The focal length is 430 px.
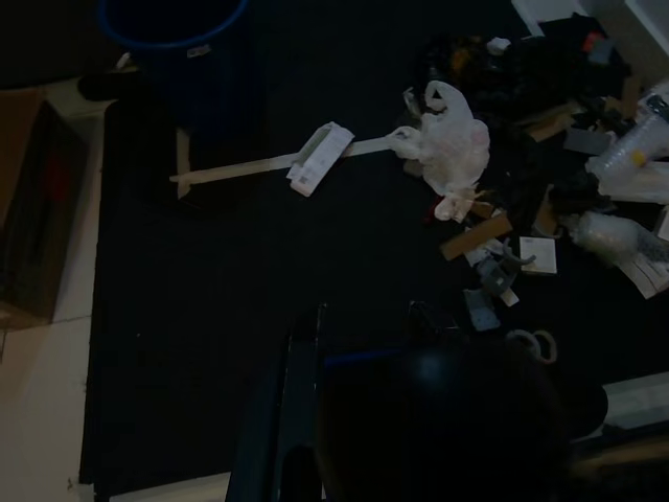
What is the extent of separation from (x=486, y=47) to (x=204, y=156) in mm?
635

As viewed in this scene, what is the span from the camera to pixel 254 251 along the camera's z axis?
742mm

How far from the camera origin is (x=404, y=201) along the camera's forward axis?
0.764 metres

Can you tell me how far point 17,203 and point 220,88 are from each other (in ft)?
1.220

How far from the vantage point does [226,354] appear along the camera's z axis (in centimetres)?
66.8

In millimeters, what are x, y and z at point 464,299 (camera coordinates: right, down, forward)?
(198, 78, 676)

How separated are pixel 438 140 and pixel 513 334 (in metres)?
0.336

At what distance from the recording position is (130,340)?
2.265 ft

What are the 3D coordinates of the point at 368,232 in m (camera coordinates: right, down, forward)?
(0.050, -0.030, 0.742)

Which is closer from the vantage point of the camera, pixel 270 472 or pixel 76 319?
pixel 270 472

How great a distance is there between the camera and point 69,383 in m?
0.672

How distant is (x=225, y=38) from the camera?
2.204 feet

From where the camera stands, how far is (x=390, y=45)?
0.946 m

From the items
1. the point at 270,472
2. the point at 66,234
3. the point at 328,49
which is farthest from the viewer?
the point at 328,49

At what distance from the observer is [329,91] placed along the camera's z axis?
35.23 inches

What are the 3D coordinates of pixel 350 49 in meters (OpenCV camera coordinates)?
(0.025, -0.446, 0.948)

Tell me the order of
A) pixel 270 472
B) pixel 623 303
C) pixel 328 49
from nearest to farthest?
pixel 270 472 < pixel 623 303 < pixel 328 49

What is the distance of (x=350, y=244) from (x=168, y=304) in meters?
0.321

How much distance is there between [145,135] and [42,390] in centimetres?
50.6

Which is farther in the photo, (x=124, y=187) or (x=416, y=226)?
(x=124, y=187)

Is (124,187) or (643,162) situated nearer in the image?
(643,162)

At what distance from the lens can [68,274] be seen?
75.3 cm

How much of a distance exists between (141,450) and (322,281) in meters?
0.365
